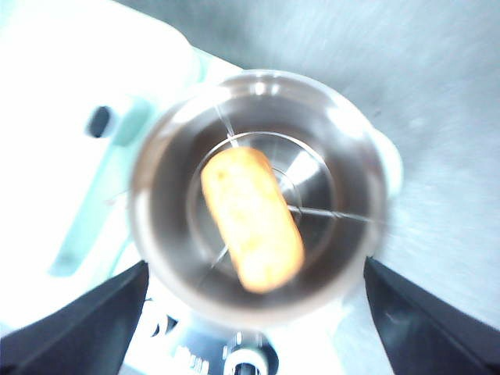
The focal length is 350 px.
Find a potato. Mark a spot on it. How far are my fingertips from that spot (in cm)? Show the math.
Where the fingertips would meet: at (259, 271), depth ≈ 12.3 cm
Potato: at (245, 201), depth ≈ 20.2 cm
Ahead = object depth − fingertip depth = 20.2 − 12.3 = 7.9 cm
Right of the fingertips ≈ -0.7 cm
Down from the fingertips ≈ -2.1 cm
Distance = √(ahead² + right² + down²) = √(7.9² + (-0.7)² + (-2.1)²) = 8.2 cm
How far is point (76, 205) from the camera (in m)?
0.24
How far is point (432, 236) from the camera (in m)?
0.33
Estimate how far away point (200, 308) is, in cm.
20.6
